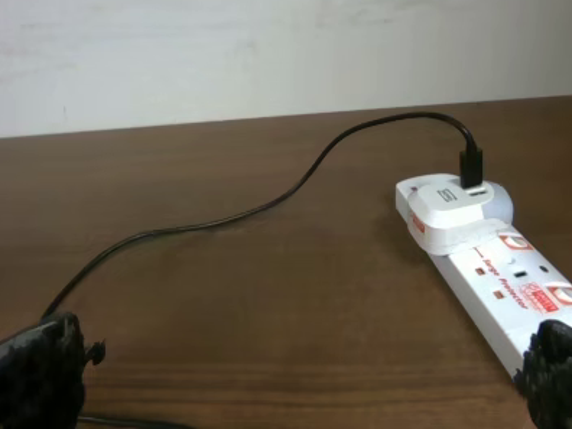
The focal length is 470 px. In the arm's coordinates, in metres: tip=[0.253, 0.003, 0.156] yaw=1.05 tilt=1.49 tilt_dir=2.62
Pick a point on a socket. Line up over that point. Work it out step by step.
Socket: pixel (510, 276)
Where the gripper would land: below the image
Gap right in the image ≈ 0.115 m
Gap up in the image ≈ 0.164 m
Image right, in the arm's axes = (cos(yaw), sin(yaw)) = (cos(1.05), sin(1.05)) = (0.498, 0.867)
Image up, in the arm's axes = (-sin(yaw), cos(yaw)) = (-0.867, 0.498)
Move = gap right × image right + gap up × image up = 0.115 × (0.498, 0.867) + 0.164 × (-0.867, 0.498) = (-0.085, 0.181) m
Target = tip + move = (0.253, 0.003) + (-0.085, 0.181) = (0.168, 0.184) m
Distance to move = √((-0.085)² + 0.181²) = 0.200 m
Lined up before the move (within 0.02 m)? 0.200 ≥ 0.02, so no
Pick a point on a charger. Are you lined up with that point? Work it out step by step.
Charger: pixel (444, 202)
Where the gripper would land: below the image
Gap right in the image ≈ 0.081 m
Gap up in the image ≈ 0.207 m
Image right, in the arm's axes = (cos(yaw), sin(yaw)) = (cos(1.05), sin(1.05)) = (0.498, 0.867)
Image up, in the arm's axes = (-sin(yaw), cos(yaw)) = (-0.867, 0.498)
Move = gap right × image right + gap up × image up = 0.081 × (0.498, 0.867) + 0.207 × (-0.867, 0.498) = (-0.139, 0.173) m
Target = tip + move = (0.253, 0.003) + (-0.139, 0.173) = (0.114, 0.176) m
Distance to move = √((-0.139)² + 0.173²) = 0.222 m
Lined up (within 0.02 m)? 0.222 ≥ 0.02, so no
